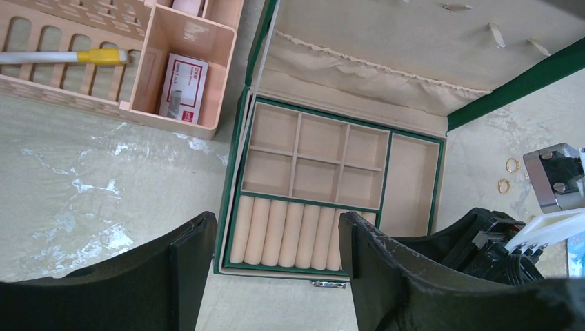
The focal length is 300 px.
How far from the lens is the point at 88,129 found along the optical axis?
0.28 m

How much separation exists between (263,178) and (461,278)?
22.8 centimetres

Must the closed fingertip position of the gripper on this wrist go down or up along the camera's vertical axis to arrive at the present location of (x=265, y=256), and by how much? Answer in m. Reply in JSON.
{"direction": "down", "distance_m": 0.056}

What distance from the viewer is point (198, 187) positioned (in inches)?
12.20

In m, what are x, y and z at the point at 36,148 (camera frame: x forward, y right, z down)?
(0.270, -0.241, -0.018)

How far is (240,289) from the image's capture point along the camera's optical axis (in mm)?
322

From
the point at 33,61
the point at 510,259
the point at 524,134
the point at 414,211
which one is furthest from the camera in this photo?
the point at 524,134

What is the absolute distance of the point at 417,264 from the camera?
8.2 centimetres

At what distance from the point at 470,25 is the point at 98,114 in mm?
322

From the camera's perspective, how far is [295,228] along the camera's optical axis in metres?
0.28

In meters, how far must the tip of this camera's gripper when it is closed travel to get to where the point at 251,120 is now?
0.14

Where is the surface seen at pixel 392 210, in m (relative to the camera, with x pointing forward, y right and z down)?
(0.325, 0.105, 0.046)

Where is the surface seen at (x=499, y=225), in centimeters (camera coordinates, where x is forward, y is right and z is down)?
(19.4, 13.4, 3.8)

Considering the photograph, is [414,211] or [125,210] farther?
[414,211]

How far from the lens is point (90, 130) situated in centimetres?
28.2

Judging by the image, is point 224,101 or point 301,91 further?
point 224,101

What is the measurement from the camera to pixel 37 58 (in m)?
0.26

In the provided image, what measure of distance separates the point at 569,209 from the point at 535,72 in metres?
0.13

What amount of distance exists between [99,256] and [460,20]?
0.36 meters

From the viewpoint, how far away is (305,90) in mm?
282

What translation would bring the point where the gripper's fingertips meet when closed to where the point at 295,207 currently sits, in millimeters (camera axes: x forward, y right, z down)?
(134, 6, 13)

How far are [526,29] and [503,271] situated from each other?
16.4 centimetres

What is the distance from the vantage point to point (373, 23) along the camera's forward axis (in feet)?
0.68

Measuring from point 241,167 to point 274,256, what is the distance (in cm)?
8.8

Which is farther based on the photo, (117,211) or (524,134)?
(524,134)

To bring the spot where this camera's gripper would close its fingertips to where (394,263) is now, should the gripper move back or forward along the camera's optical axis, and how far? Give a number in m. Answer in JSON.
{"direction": "back", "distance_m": 0.064}

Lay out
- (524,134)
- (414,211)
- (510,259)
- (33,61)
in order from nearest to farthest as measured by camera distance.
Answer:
(510,259)
(33,61)
(414,211)
(524,134)
